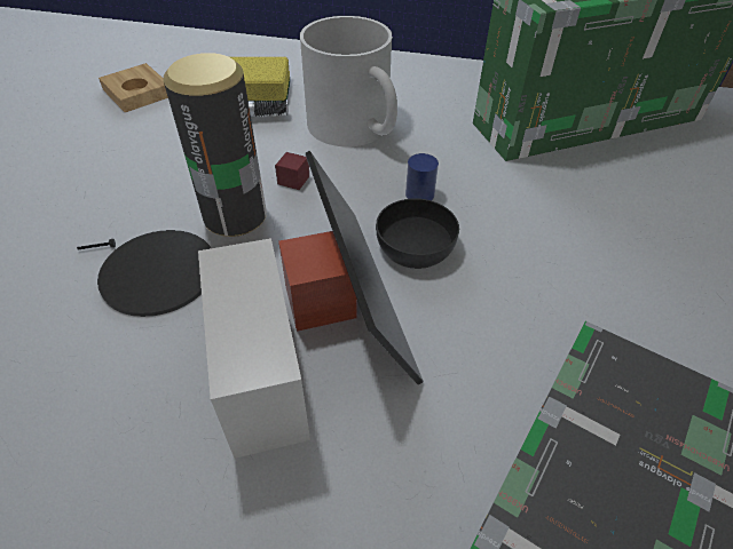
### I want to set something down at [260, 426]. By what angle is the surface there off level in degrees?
90

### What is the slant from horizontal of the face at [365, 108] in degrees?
90

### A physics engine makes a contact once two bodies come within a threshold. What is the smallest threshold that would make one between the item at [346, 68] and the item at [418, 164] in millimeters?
44

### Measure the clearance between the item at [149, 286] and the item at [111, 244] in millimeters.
4

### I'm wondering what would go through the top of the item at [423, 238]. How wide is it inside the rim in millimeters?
63

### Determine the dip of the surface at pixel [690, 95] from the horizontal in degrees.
90

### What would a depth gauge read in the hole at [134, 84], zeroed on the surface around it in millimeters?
12

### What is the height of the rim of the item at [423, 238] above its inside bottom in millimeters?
17

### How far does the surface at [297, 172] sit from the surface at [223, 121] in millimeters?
112

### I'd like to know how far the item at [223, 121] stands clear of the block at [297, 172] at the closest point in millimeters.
28

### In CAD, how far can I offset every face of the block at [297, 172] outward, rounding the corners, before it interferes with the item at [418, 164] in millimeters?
90

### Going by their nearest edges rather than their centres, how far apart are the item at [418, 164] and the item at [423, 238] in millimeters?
20

